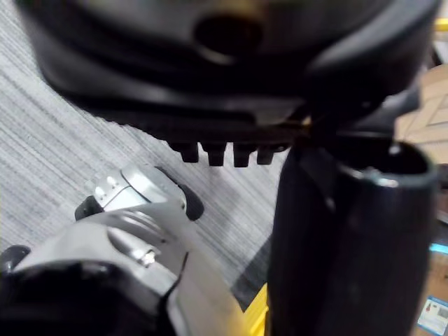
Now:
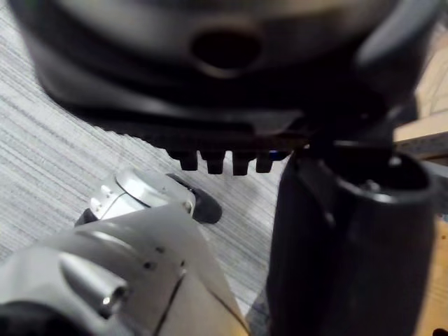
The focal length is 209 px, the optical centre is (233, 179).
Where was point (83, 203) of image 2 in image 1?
[65, 184]
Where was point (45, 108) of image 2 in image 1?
[40, 82]
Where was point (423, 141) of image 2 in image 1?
hidden
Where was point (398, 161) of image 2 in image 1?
on the gripper
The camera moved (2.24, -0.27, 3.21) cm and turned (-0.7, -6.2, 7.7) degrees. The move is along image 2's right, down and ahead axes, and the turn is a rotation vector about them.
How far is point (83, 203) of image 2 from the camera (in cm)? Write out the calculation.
Same point in image 1: (65, 184)
Lens distortion: small
Corrected for the turn = (65, 184) rotated by (0.7, 6.2, -7.7) degrees = (101, 201)
Disparity in x = 101 - 83 = 18 px
Pixels from centre = 101 - 233 = -132 px
Depth = (focal length * move right - pixels from centre * move ahead) / disparity = (209 * 2.24 - (-132) * 3.21) / 18 = (468.16 - (-423.72)) / 18 = 891.88 / 18 = 49.5 cm
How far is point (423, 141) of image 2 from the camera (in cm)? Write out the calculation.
Same point in image 1: hidden, so can't triangulate
Depth by eye ≈ 43.6 cm
